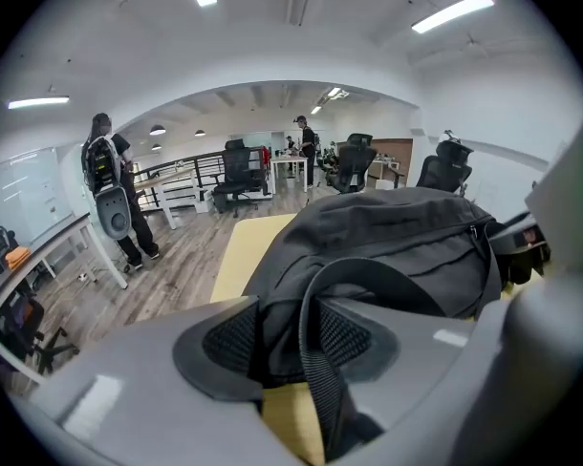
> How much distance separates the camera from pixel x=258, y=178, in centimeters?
264.4 cm
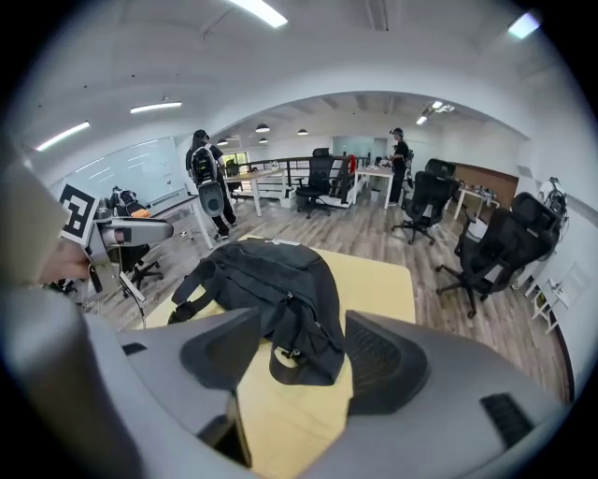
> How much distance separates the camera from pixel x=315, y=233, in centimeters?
203.7 cm
